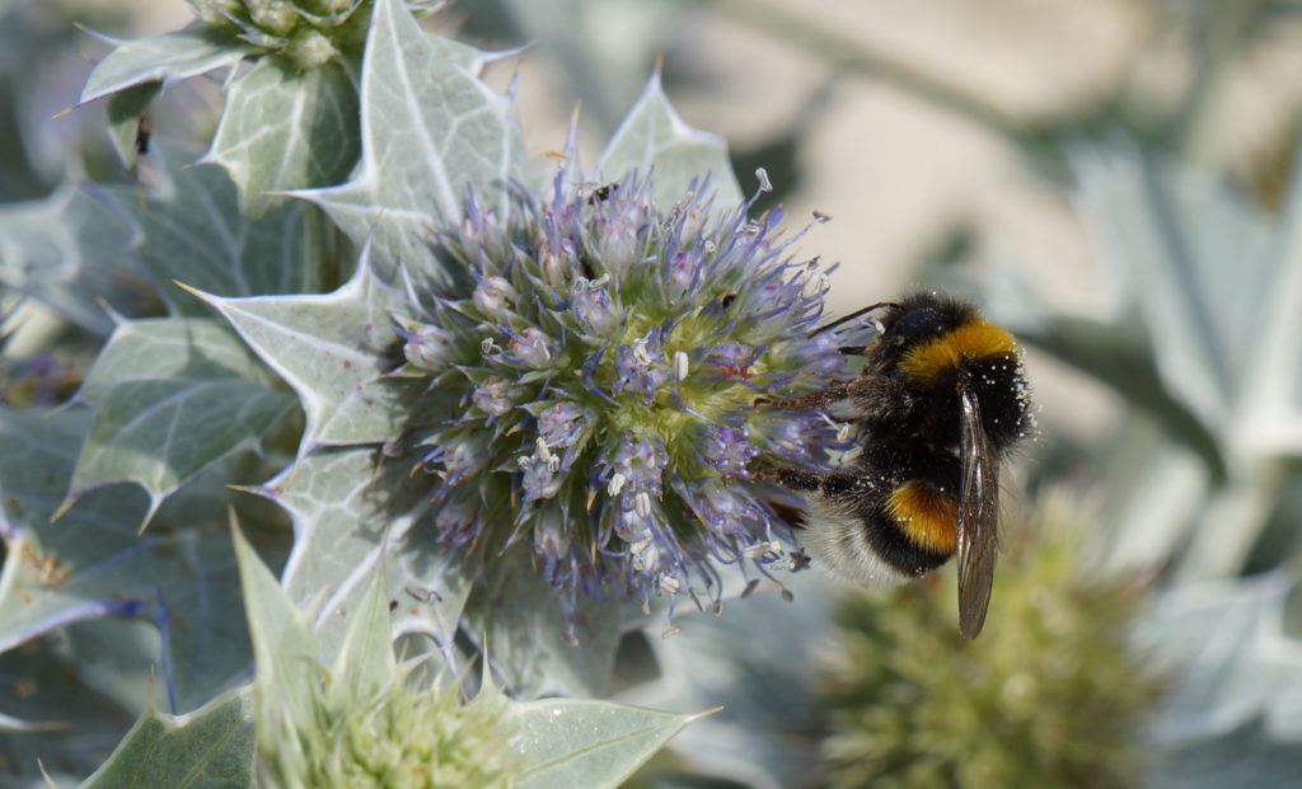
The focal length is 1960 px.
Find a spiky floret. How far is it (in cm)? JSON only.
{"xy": [618, 386], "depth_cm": 10.4}
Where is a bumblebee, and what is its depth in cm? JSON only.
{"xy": [917, 452], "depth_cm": 11.7}
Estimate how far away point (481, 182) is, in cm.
10.9
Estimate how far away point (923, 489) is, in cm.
11.7
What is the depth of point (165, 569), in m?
0.114
